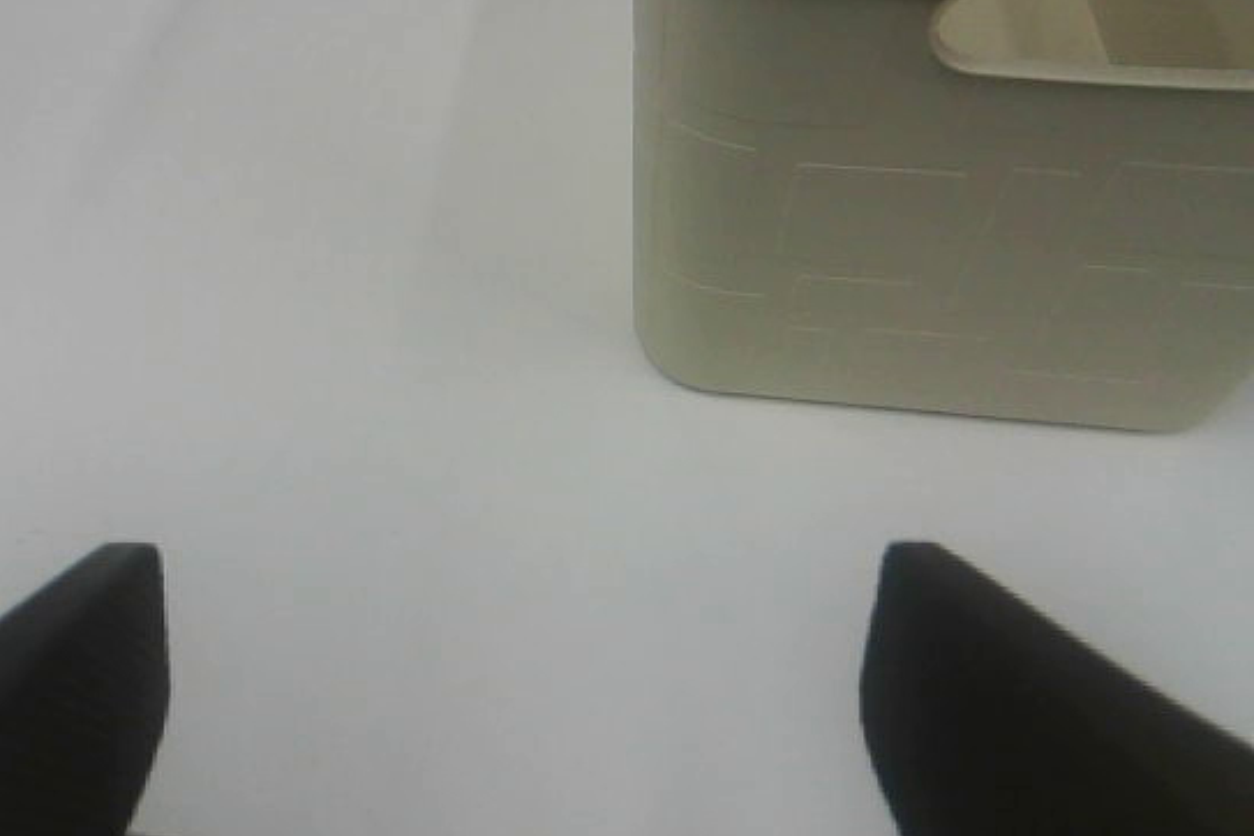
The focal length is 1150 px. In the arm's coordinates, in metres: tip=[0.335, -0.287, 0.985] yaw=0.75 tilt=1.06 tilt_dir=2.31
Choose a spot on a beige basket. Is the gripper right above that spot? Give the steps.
Beige basket: pixel (911, 206)
Where the gripper would land: below the image
Gap right in the image ~ 0.122 m
Gap up in the image ~ 0.190 m
Image right, in the arm's axes = (cos(yaw), sin(yaw)) = (cos(0.75), sin(0.75)) = (0.732, 0.682)
Image up, in the arm's axes = (-sin(yaw), cos(yaw)) = (-0.682, 0.732)
Move = gap right * image right + gap up * image up = 0.122 * (0.732, 0.682) + 0.190 * (-0.682, 0.732) = (-0.040, 0.222) m
New position = tip + move = (0.335, -0.287) + (-0.040, 0.222) = (0.295, -0.065) m
Distance to move = sqrt((-0.040)**2 + 0.222**2) = 0.226 m
Lined up (within 0.02 m)? 0.226 >= 0.02, so no
